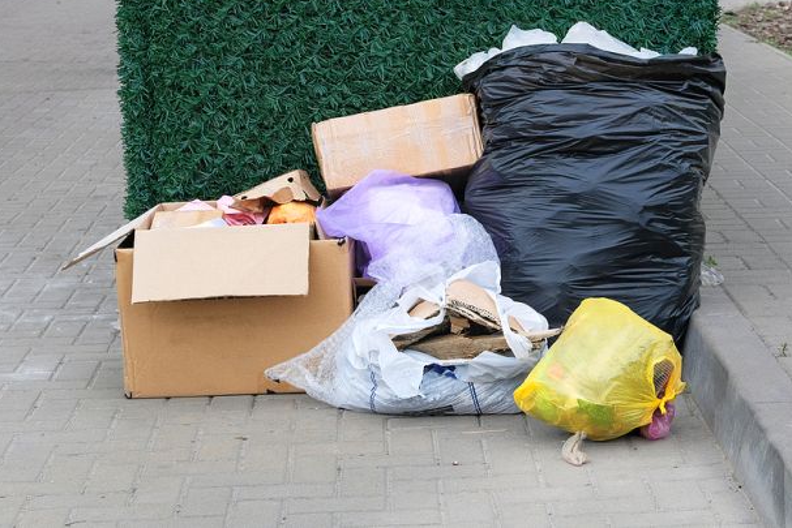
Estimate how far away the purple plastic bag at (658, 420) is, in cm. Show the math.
Endpoints: (673, 404), (644, 438)
True size ≈ 14.5 cm
Size in the image = √((673 - 644)² + (438 - 404)²) = 45 px
Focal length ≈ 1300 px
Distance from the camera = focal length × true size / size in the image = 1300 × 14.5 / 45 = 418.9 cm
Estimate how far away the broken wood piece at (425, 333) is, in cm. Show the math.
Endpoints: (394, 344), (450, 324)
True size ≈ 20.2 cm
Size in the image = √((450 - 394)² + (344 - 324)²) = 59 px
Distance from the camera = focal length × true size / size in the image = 1300 × 20.2 / 59 = 445.1 cm
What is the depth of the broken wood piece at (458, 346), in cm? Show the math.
Endpoints: (408, 348), (508, 347)
True size ≈ 33.4 cm
Size in the image = √((508 - 408)² + (348 - 347)²) = 100 px
Distance from the camera = focal length × true size / size in the image = 1300 × 33.4 / 100 = 434.2 cm
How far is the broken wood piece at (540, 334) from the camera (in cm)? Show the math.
Endpoints: (523, 336), (562, 330)
True size ≈ 13.1 cm
Size in the image = √((562 - 523)² + (336 - 330)²) = 39 px
Distance from the camera = focal length × true size / size in the image = 1300 × 13.1 / 39 = 436.7 cm
